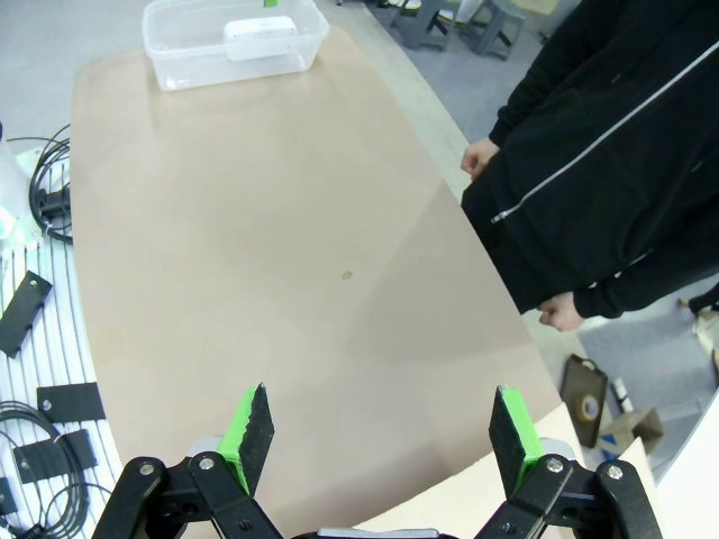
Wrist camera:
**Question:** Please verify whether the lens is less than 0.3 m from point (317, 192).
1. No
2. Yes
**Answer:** 1

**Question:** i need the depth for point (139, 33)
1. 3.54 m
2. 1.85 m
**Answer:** 2

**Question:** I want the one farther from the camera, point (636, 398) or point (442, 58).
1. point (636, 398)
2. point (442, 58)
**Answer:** 2

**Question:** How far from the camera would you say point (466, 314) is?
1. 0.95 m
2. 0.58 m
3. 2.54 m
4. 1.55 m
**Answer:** 2

